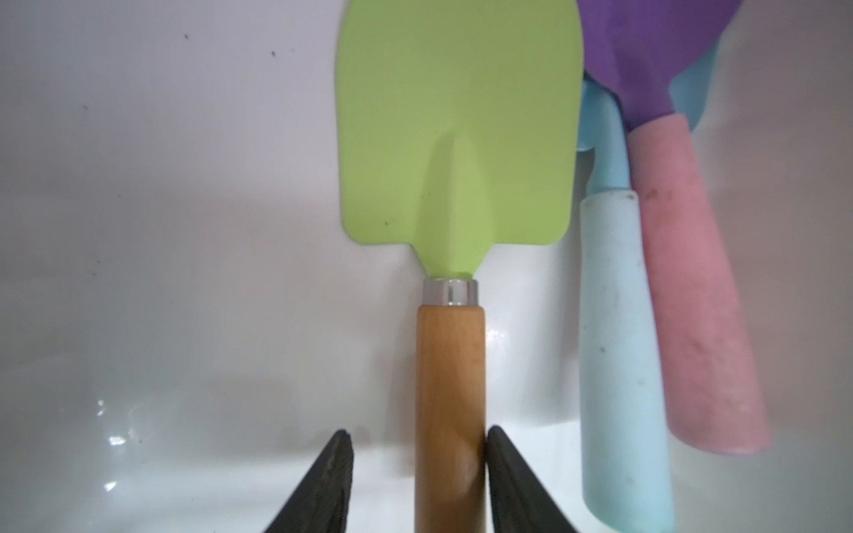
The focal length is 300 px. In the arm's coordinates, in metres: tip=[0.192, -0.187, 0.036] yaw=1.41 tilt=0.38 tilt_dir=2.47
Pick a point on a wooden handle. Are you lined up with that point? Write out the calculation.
Wooden handle: pixel (451, 328)
Going straight down, the gripper lands at: (419, 441)
Error right in the picture: about 0.008 m
Error up in the picture: about 0.036 m
Picture right, in the arm's axes = (cos(yaw), sin(yaw)) = (cos(1.41), sin(1.41)) = (0.160, 0.987)
Picture up, in the arm's axes = (-sin(yaw), cos(yaw)) = (-0.987, 0.160)
Move = error right * picture right + error up * picture up = 0.008 * (0.160, 0.987) + 0.036 * (-0.987, 0.160) = (-0.034, 0.014) m
Target = tip + move = (0.192, -0.187) + (-0.034, 0.014) = (0.158, -0.173) m
Distance to move = sqrt((-0.034)^2 + 0.014^2) = 0.037 m
Lined up (within 0.02 m)? 0.037 >= 0.02, so no
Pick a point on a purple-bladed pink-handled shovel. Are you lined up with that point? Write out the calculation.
Purple-bladed pink-handled shovel: pixel (644, 37)
Going straight down, the gripper lands at: (419, 441)
Error right in the picture: about 0.076 m
Error up in the picture: about 0.120 m
Picture right, in the arm's axes = (cos(yaw), sin(yaw)) = (cos(1.41), sin(1.41)) = (0.160, 0.987)
Picture up, in the arm's axes = (-sin(yaw), cos(yaw)) = (-0.987, 0.160)
Move = error right * picture right + error up * picture up = 0.076 * (0.160, 0.987) + 0.120 * (-0.987, 0.160) = (-0.106, 0.094) m
Target = tip + move = (0.192, -0.187) + (-0.106, 0.094) = (0.086, -0.093) m
Distance to move = sqrt((-0.106)^2 + 0.094^2) = 0.142 m
Lined up (within 0.02 m)? 0.142 >= 0.02, so no
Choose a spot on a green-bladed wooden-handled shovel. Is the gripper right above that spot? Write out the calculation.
Green-bladed wooden-handled shovel: pixel (457, 82)
Going straight down, the gripper lands at: (419, 441)
Error right in the picture: about 0.014 m
Error up in the picture: about 0.105 m
Picture right, in the arm's axes = (cos(yaw), sin(yaw)) = (cos(1.41), sin(1.41)) = (0.160, 0.987)
Picture up, in the arm's axes = (-sin(yaw), cos(yaw)) = (-0.987, 0.160)
Move = error right * picture right + error up * picture up = 0.014 * (0.160, 0.987) + 0.105 * (-0.987, 0.160) = (-0.101, 0.031) m
Target = tip + move = (0.192, -0.187) + (-0.101, 0.031) = (0.091, -0.156) m
Distance to move = sqrt((-0.101)^2 + 0.031^2) = 0.106 m
Lined up (within 0.02 m)? 0.106 >= 0.02, so no
